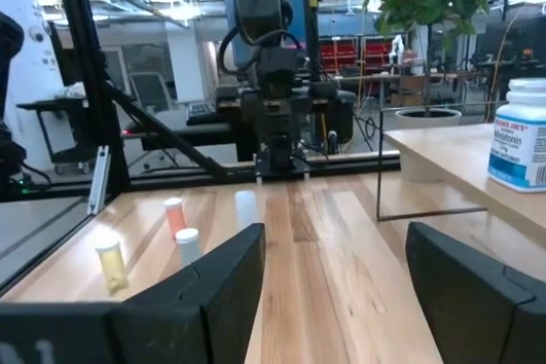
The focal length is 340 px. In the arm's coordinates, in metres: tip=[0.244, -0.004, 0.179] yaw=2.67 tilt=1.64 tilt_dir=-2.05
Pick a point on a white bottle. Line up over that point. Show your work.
White bottle: at (534, 122)
Spot straight below the gripper: below the picture
Error right in the picture ≈ 0.155 m
Error up in the picture ≈ 0.142 m
Picture right, in the arm's axes = (cos(yaw), sin(yaw)) = (cos(2.67), sin(2.67)) = (-0.891, 0.454)
Picture up, in the arm's axes = (-sin(yaw), cos(yaw)) = (-0.454, -0.891)
Move = error right × picture right + error up × picture up = 0.155 × (-0.891, 0.454) + 0.142 × (-0.454, -0.891) = (-0.203, -0.056) m
New position = tip + move = (0.244, -0.004) + (-0.203, -0.056) = (0.041, -0.060) m
Length of the move = √((-0.203)² + (-0.056)²) = 0.211 m
Lined up already (within 0.02 m)? 0.211 ≥ 0.02, so no
